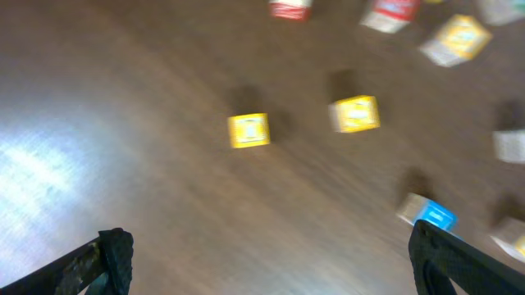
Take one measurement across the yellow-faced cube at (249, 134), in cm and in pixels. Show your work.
Physical size ≈ 3.0 cm
Endpoints: (247, 115), (251, 146)
Size in the image = √((251 - 247)² + (146 - 115)²) = 31 px
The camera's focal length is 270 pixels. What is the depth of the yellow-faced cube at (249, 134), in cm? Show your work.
Depth = focal length × physical size / size in the image = 270 × 3.0 / 31 = 26.1 cm
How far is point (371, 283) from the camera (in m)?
0.293
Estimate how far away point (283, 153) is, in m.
0.287
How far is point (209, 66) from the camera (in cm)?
28.3
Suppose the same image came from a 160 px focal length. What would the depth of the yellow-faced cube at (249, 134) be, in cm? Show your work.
Depth = focal length × physical size / size in the image = 160 × 3.0 / 31 = 15.5 cm
